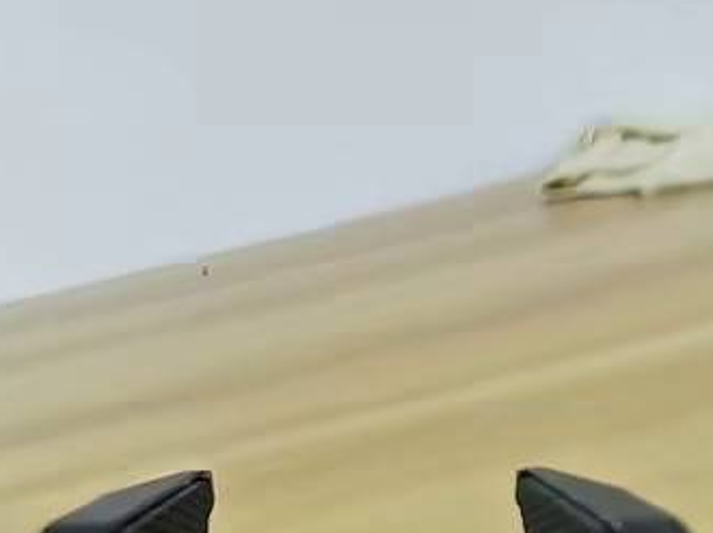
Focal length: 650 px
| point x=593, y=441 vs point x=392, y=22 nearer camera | point x=593, y=441 |
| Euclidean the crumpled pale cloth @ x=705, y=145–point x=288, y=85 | 0.346 m |
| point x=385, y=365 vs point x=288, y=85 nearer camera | point x=385, y=365 |
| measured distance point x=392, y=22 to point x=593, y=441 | 0.461 m |
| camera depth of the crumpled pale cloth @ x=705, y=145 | 0.560 m |
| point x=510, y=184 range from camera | 0.638 m |
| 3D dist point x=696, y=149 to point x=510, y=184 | 0.152 m |
